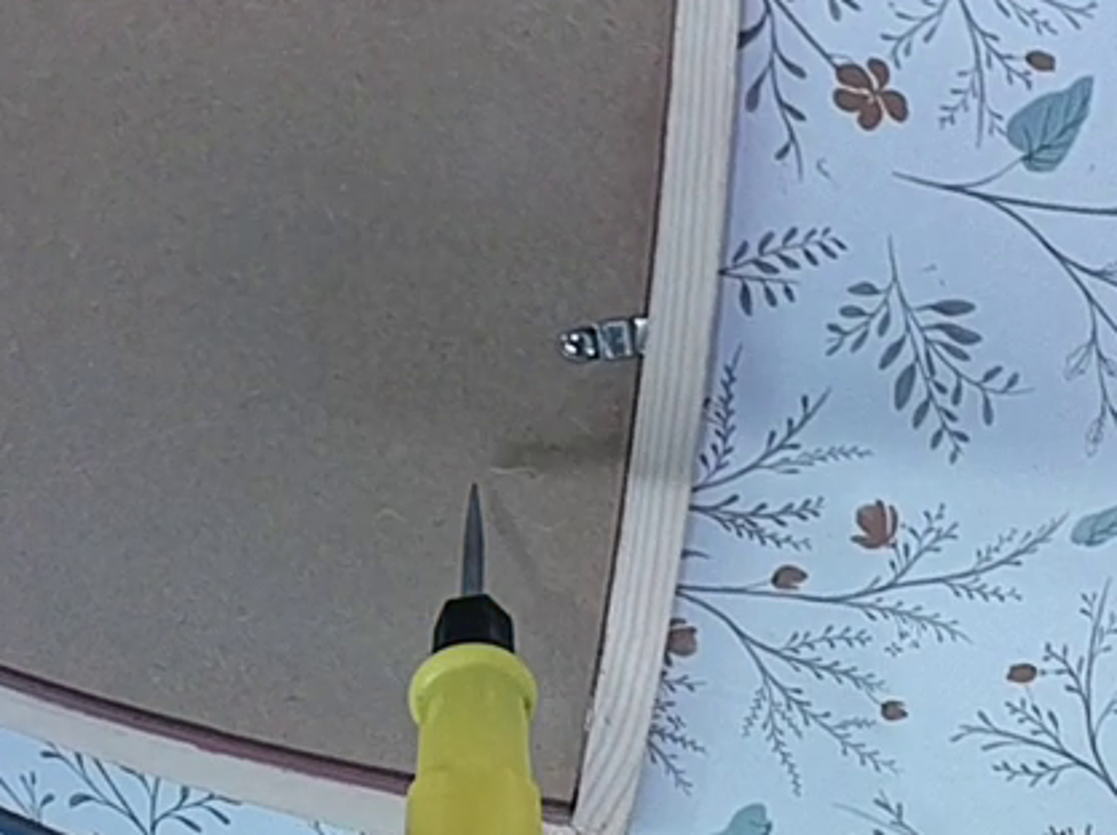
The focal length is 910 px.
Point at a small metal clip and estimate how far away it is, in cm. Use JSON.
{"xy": [614, 338], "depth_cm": 19.9}
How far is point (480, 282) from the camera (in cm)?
20.5
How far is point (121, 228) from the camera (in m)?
0.222
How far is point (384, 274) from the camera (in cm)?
20.9
